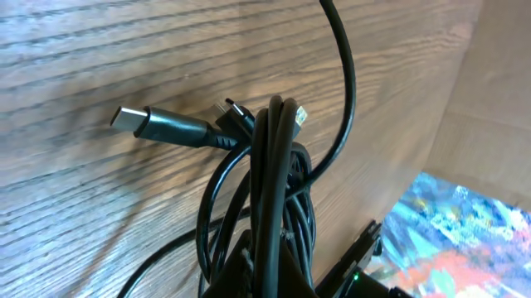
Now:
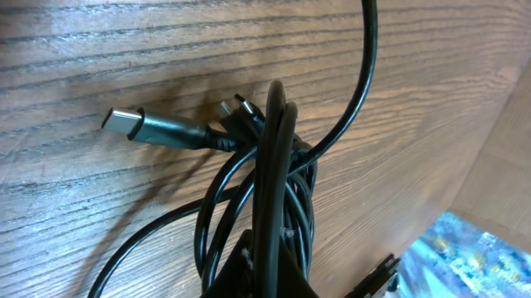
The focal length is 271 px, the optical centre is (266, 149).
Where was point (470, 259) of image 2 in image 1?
[447, 213]
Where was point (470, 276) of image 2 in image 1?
[450, 229]
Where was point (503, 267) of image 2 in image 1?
[477, 216]
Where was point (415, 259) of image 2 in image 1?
[399, 221]
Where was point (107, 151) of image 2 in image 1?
[21, 157]
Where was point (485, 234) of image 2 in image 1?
[458, 188]
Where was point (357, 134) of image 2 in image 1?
[313, 107]
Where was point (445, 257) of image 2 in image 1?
[425, 215]
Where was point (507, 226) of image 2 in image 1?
[476, 177]
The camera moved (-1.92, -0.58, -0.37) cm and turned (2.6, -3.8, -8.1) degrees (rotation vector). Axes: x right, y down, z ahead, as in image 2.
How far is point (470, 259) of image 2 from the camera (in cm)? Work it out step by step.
Same point in image 1: (447, 213)
Lens distortion: small
Corrected for the turn = (447, 213) rotated by (-2.6, 3.8, 8.1) degrees = (464, 257)
Parallax in x = 464 − 470 = -6 px, too small to triangulate
Estimated depth ≈ 84.4 cm
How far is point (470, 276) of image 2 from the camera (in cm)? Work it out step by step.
Same point in image 1: (450, 229)
Lens distortion: small
Corrected for the turn = (450, 229) rotated by (-2.6, 3.8, 8.1) degrees = (466, 275)
Parallax in x = 466 − 470 = -4 px, too small to triangulate
Estimated depth ≈ 85.4 cm
